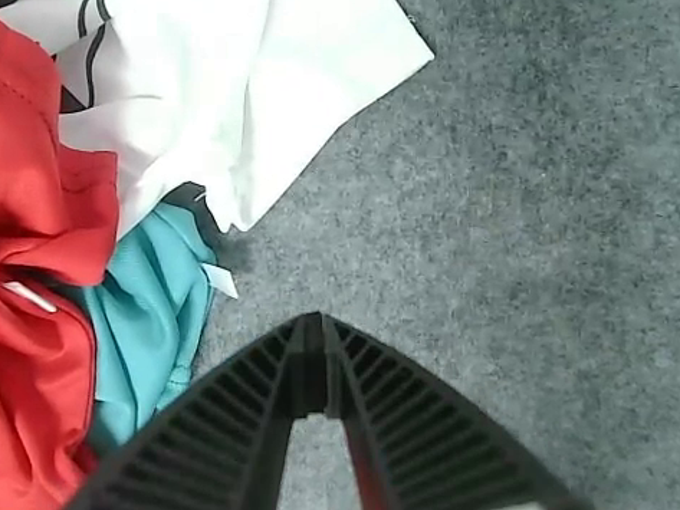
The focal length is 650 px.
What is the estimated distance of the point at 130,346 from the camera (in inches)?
8.34

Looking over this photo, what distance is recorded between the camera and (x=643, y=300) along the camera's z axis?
217 millimetres

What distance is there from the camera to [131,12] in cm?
19.7

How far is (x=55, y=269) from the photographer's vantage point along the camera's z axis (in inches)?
7.11

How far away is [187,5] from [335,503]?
0.177 m

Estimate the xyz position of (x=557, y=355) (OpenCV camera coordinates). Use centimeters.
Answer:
(7.5, 3.5, 22.4)

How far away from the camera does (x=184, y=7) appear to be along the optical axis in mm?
197

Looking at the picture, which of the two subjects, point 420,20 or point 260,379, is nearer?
point 260,379

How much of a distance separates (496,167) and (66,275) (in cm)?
13.4

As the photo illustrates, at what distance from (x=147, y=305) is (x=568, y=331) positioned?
0.140 meters

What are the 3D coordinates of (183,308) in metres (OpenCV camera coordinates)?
(-0.052, 0.017, 0.217)

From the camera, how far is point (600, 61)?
0.201 meters

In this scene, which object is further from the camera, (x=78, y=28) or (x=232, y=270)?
(x=232, y=270)

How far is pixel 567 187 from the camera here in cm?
21.1

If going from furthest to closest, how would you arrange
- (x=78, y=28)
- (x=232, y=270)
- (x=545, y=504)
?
(x=232, y=270) > (x=78, y=28) > (x=545, y=504)

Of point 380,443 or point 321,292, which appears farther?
point 321,292

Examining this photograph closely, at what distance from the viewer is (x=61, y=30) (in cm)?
19.8

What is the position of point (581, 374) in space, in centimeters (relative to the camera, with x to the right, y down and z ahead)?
(8.4, 4.1, 22.5)

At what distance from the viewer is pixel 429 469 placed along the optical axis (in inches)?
3.36

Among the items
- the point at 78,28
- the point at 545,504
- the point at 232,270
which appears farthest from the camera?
the point at 232,270

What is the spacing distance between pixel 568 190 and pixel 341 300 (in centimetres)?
8.5

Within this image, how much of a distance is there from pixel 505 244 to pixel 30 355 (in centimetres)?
15.4
